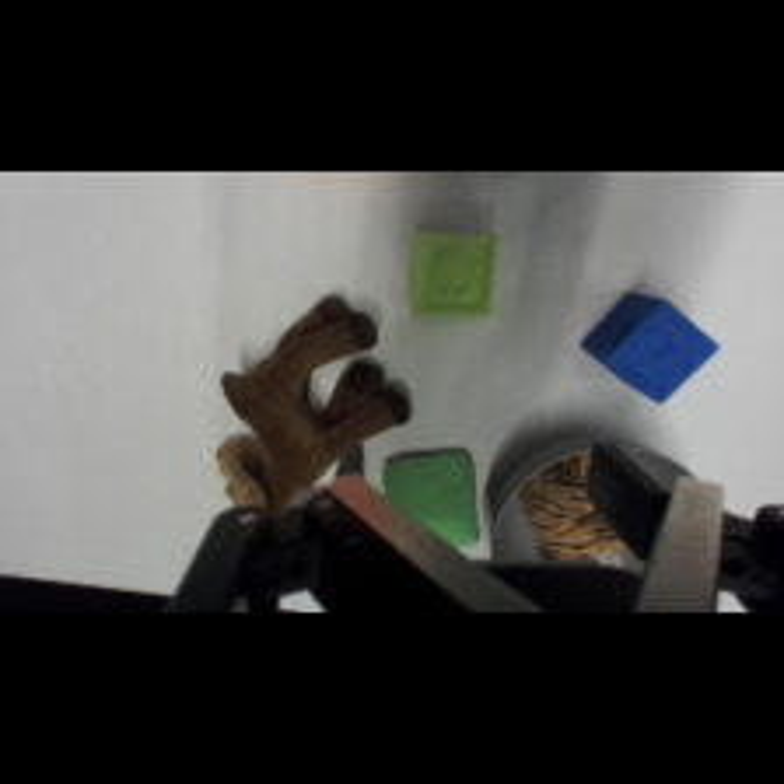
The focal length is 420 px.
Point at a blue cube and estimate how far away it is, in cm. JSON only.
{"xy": [649, 344], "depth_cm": 29.8}
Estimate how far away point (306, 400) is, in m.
0.374
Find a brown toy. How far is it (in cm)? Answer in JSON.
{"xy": [295, 446], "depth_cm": 33.6}
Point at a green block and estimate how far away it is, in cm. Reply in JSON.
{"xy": [453, 274], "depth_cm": 29.3}
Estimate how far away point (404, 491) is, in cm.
38.1
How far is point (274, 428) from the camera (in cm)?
33.2
